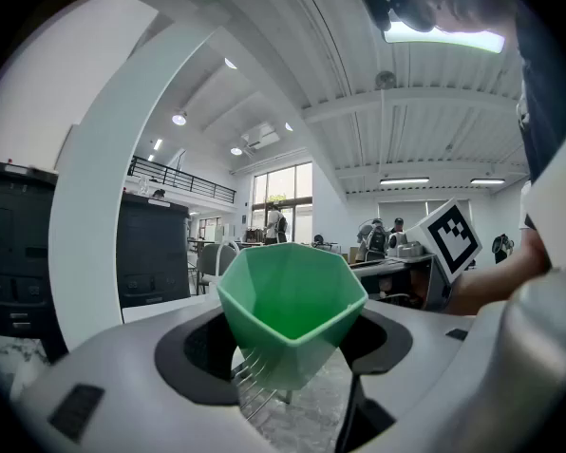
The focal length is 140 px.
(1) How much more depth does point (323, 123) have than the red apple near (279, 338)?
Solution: This image doesn't seem to have a red apple in it.
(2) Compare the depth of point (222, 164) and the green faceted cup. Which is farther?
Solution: point (222, 164)
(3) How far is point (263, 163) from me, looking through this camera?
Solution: 6.25 meters
